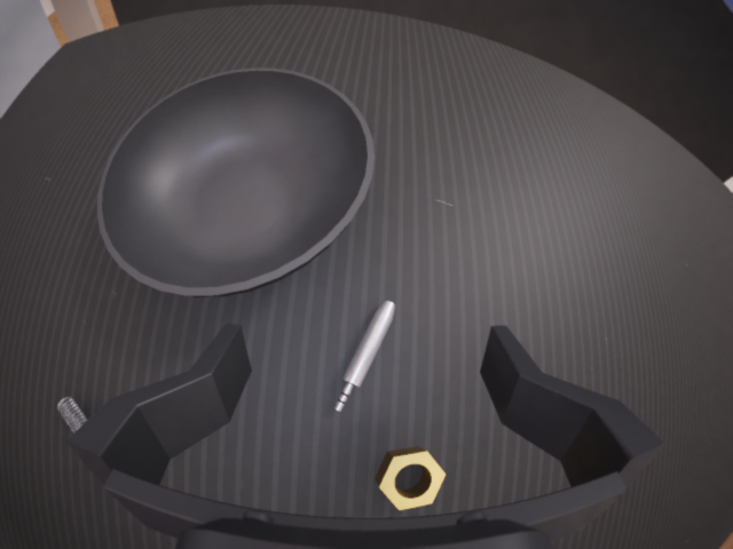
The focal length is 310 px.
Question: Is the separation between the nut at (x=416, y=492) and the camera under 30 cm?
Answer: Yes

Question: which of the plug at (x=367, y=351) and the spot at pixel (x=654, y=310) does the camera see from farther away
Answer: The spot at pixel (x=654, y=310)

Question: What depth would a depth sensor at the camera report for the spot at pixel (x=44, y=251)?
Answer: 13.1 cm

